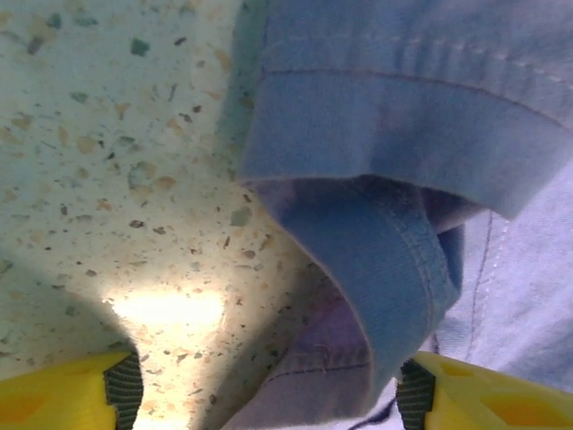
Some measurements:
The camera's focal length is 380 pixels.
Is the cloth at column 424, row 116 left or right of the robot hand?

Easy: right.

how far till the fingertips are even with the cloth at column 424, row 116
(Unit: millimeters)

The cloth at column 424, row 116 is 6mm ahead.

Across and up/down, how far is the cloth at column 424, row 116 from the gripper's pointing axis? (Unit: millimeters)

You'd move 29mm to the right and 59mm up.

